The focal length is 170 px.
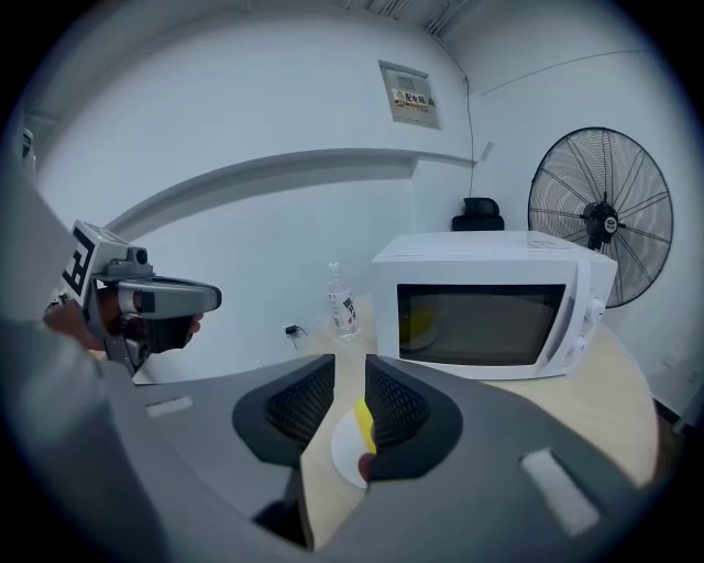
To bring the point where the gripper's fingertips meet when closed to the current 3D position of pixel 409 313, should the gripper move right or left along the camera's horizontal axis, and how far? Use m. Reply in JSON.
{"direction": "right", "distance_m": 0.102}

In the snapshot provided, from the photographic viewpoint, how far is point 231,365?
41.91 inches

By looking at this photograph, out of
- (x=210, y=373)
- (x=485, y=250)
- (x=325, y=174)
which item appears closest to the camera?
(x=485, y=250)

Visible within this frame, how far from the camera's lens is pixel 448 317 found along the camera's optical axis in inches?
9.38

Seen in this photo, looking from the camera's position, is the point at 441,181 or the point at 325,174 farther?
the point at 441,181

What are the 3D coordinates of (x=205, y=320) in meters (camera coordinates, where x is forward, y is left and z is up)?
(0.922, 1.035, -0.308)

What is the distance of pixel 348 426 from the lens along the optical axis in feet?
0.745

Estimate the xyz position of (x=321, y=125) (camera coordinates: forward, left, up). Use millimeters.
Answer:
(712, 167, 823)

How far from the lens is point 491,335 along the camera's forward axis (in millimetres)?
218

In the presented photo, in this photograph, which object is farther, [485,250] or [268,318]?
[268,318]

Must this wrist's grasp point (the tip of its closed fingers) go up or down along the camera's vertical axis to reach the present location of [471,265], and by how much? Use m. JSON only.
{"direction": "up", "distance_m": 0.068}

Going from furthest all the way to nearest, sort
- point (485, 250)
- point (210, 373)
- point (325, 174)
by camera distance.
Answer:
point (210, 373) → point (325, 174) → point (485, 250)

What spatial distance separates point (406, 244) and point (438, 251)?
0.097m

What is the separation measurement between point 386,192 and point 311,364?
1.207 meters

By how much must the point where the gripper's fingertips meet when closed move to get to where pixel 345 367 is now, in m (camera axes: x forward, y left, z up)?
(0.261, 0.008, -0.165)

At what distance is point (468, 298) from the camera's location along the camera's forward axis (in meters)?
0.215

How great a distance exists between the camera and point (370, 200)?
1.059 metres

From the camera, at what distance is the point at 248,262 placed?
3.051 ft

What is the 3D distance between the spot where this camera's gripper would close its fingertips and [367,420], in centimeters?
21.5

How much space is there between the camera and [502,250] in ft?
0.660

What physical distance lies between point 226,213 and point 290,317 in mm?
792

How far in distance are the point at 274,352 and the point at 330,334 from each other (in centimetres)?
92.9

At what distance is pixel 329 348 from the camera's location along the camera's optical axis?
0.442 m

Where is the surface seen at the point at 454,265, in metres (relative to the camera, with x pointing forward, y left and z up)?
(0.206, -0.140, 0.015)

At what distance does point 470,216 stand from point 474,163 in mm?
519

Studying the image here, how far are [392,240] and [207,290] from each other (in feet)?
3.869

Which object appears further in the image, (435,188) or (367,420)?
(435,188)
